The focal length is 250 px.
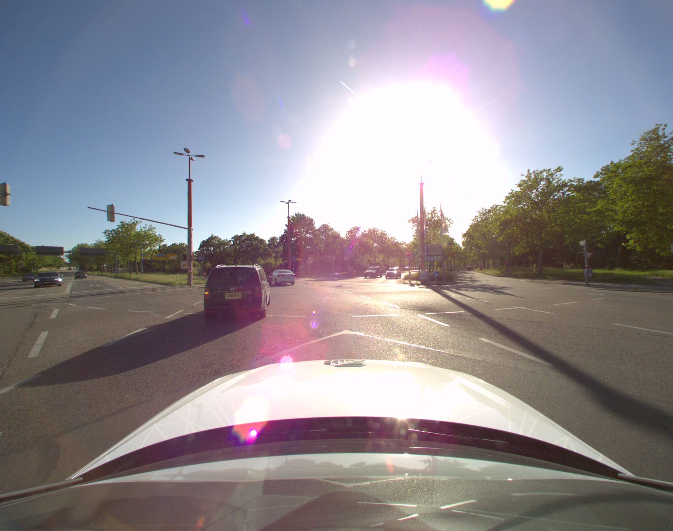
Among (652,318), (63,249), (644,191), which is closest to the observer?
(652,318)

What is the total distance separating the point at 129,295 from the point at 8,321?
7.10 m

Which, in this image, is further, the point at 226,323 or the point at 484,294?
the point at 484,294

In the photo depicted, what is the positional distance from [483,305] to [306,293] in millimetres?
8357

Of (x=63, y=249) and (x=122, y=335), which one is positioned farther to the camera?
(x=63, y=249)

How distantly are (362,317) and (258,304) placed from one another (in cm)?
289

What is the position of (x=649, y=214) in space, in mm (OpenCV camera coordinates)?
(33951, -5446, 27709)

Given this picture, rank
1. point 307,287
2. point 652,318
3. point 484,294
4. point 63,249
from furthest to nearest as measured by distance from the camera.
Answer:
point 63,249
point 307,287
point 484,294
point 652,318

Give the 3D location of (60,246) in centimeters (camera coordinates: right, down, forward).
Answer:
(-6470, -398, 5805)

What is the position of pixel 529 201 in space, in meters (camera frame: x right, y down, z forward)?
(26.24, -8.57, 35.06)

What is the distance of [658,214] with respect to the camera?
25.8m

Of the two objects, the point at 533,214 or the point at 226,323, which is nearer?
the point at 226,323

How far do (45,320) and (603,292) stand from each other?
24129mm

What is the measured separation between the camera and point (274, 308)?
29.7 feet

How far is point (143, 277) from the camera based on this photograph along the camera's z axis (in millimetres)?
36488

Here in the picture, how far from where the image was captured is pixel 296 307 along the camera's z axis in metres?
9.17

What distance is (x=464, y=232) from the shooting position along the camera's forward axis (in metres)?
65.3

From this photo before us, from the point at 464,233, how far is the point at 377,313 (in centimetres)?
6472

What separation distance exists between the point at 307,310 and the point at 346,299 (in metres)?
2.92

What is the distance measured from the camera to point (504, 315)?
7019 millimetres

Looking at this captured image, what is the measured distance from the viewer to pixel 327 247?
70964mm

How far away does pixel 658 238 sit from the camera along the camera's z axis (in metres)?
26.7

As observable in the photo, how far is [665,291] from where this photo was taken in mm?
13866
